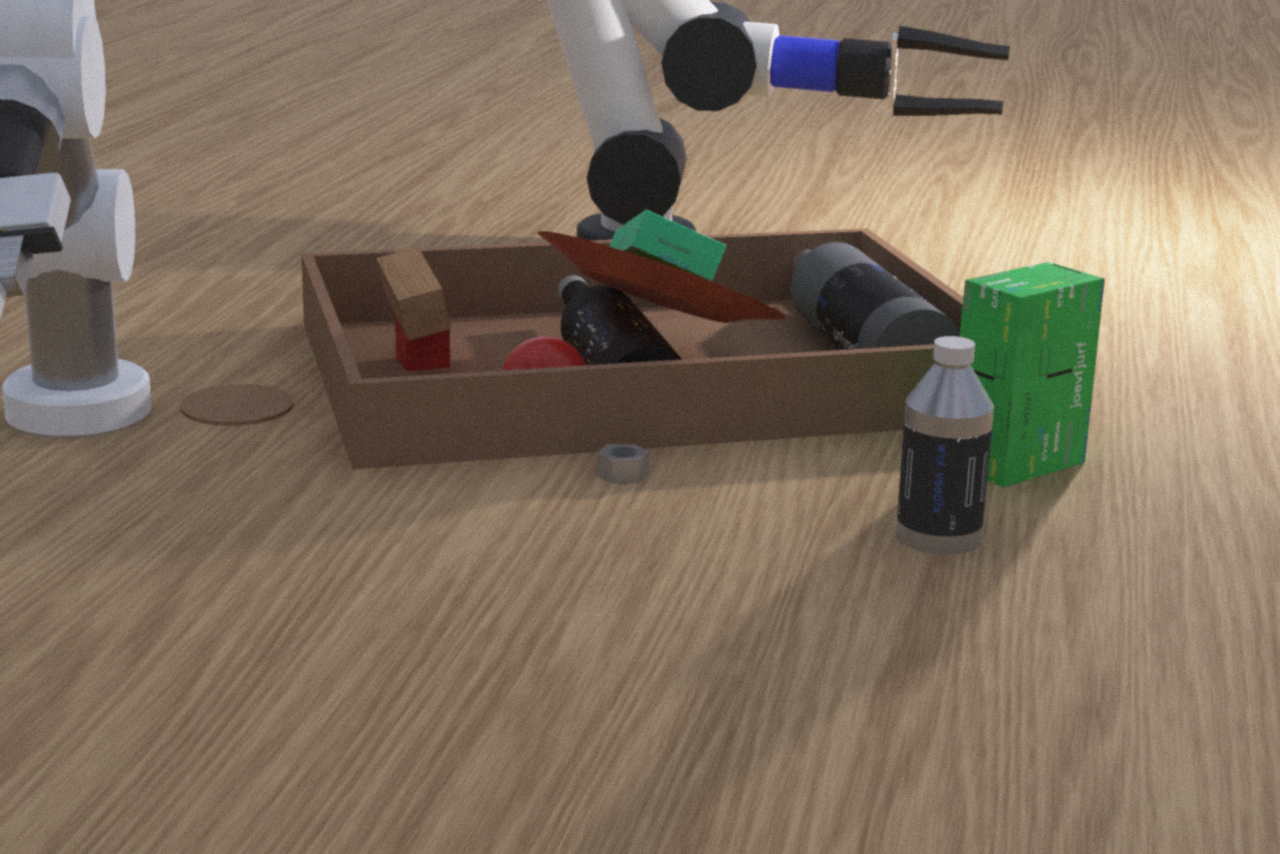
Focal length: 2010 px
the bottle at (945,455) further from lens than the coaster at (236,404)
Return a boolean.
False
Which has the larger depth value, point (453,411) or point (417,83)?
point (417,83)
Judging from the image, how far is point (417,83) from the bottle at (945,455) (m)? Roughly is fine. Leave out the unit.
1.9
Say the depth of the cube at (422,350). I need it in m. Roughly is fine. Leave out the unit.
1.9
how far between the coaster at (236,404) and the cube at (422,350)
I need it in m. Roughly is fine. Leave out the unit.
0.2
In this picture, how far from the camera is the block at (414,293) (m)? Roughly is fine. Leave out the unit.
1.8
